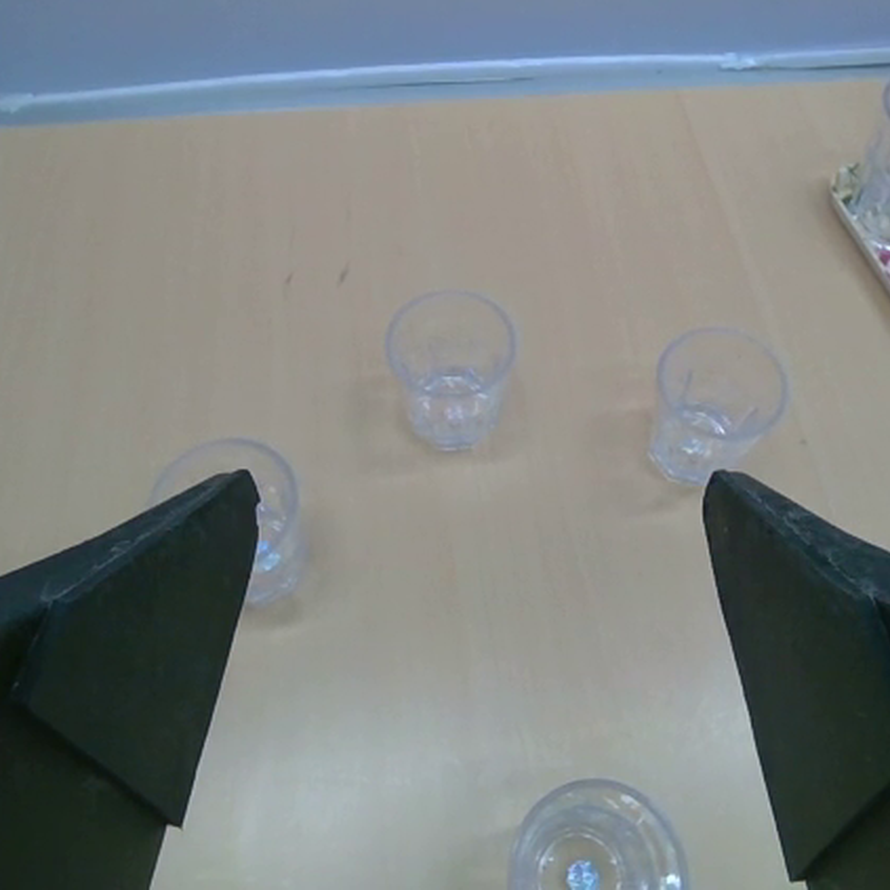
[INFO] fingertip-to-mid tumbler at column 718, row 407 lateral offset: right: 11.9 centimetres
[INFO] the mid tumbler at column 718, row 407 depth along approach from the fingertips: 19.8 centimetres
